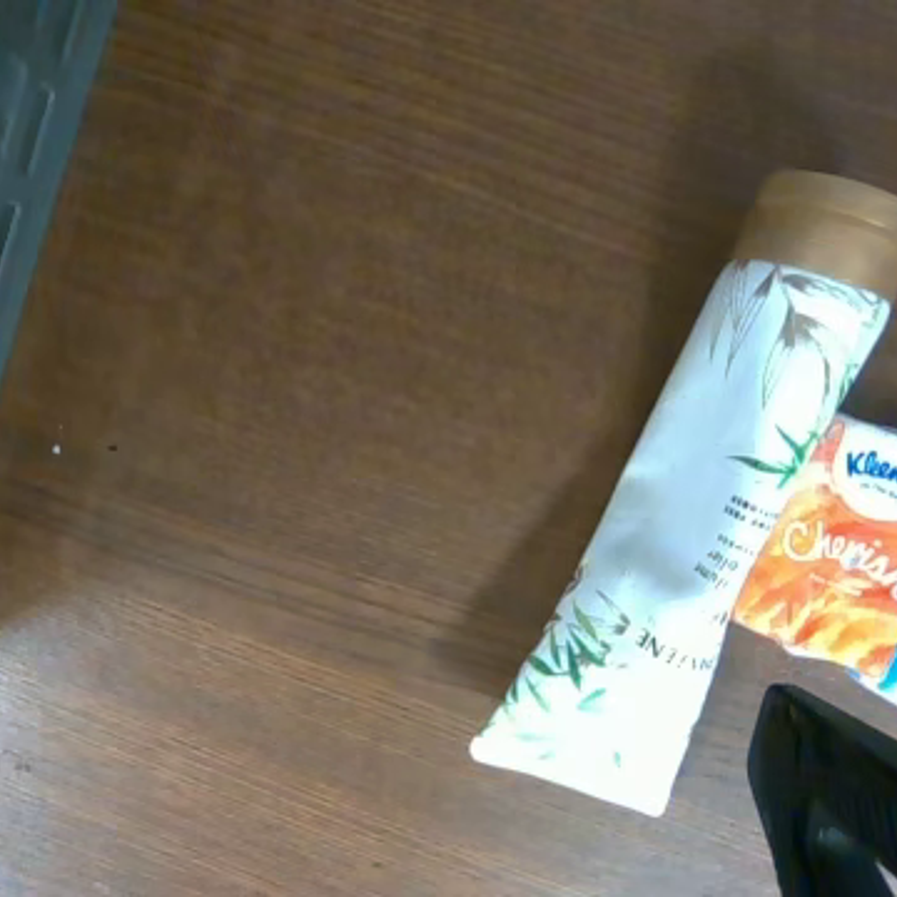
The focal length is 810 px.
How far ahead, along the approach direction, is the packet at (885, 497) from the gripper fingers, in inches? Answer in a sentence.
The packet at (885, 497) lies ahead of the gripper tips, along the gripper axis, by 6 inches.
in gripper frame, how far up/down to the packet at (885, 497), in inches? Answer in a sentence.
The up/down offset of the packet at (885, 497) from the tool axis, in the gripper's frame, is 2 inches down.
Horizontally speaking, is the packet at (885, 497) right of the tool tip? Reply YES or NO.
YES.
